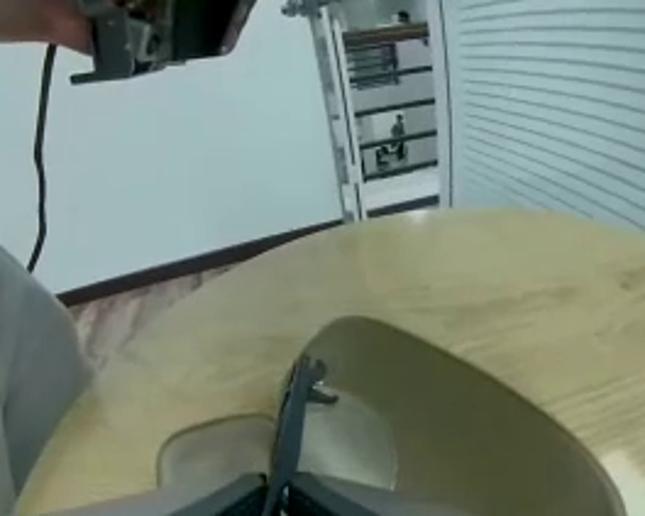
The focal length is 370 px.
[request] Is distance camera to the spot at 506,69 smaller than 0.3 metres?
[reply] no
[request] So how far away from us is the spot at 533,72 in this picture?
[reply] Maybe 0.543 metres.
